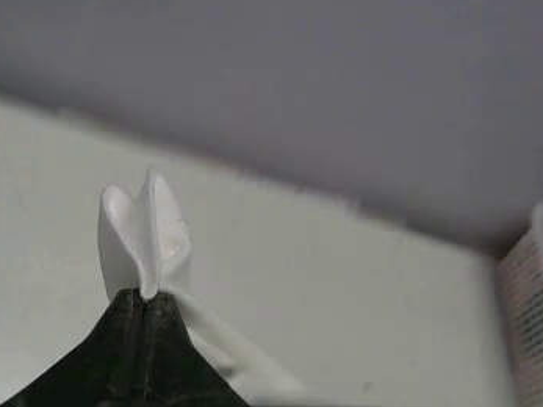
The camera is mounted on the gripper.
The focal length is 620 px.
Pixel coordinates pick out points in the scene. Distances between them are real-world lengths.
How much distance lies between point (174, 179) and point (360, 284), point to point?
246 millimeters

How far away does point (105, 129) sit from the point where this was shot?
676 millimeters

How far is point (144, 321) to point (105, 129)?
591 millimeters

